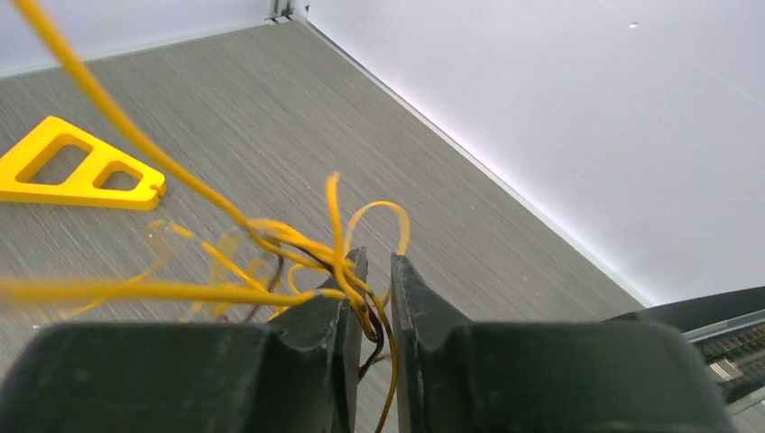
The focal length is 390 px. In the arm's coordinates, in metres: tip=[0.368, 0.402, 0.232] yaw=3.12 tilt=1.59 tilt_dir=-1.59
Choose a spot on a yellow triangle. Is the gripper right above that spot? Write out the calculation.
Yellow triangle: pixel (80, 191)
Going straight down, the gripper lands at: (297, 408)
Gap right in the image ≈ -0.214 m
Gap up in the image ≈ 0.153 m
Image right, in the arm's axes = (cos(yaw), sin(yaw)) = (cos(3.12), sin(3.12)) = (-1.000, 0.022)
Image up, in the arm's axes = (-sin(yaw), cos(yaw)) = (-0.022, -1.000)
Move = gap right * image right + gap up * image up = -0.214 * (-1.000, 0.022) + 0.153 * (-0.022, -1.000) = (0.211, -0.158) m
Target = tip + move = (0.368, 0.402) + (0.211, -0.158) = (0.579, 0.244) m
Length of the move = sqrt(0.211^2 + (-0.158)^2) = 0.264 m
Lined up (within 0.02 m)? 0.264 >= 0.02, so no
